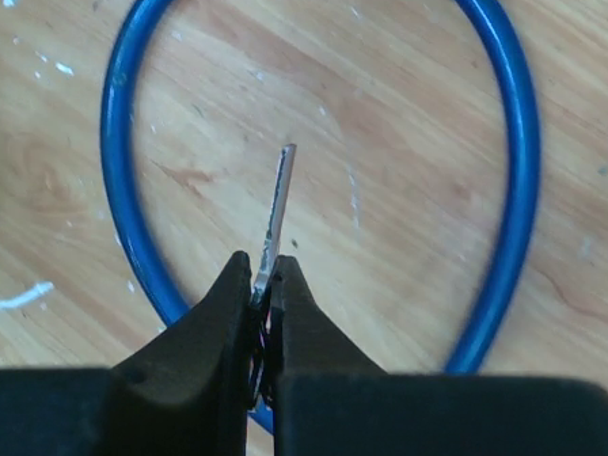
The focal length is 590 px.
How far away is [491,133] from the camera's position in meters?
0.225

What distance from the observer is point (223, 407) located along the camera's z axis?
0.062 metres

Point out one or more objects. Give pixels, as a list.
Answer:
- blue cable lock (524,143)
- thin key (276,204)

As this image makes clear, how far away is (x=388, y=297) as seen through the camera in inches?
9.52

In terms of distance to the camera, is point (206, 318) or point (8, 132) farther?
point (8, 132)

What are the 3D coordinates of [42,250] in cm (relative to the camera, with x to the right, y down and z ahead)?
(-12.0, 1.0, 26.5)

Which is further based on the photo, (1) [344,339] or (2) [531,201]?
(2) [531,201]

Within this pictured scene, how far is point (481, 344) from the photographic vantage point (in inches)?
8.95

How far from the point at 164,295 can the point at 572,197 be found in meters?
0.168

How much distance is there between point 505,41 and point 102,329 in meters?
0.208

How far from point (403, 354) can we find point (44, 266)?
16.5 cm

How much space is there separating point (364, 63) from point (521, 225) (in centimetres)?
8.7

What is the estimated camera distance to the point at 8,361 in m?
0.277

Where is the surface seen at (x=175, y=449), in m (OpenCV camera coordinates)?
(-0.011, 0.019, 0.051)

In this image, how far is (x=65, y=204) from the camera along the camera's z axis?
0.260m

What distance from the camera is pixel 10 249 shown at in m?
0.268

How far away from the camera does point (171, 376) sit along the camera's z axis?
75 mm

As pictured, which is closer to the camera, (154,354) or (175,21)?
(154,354)
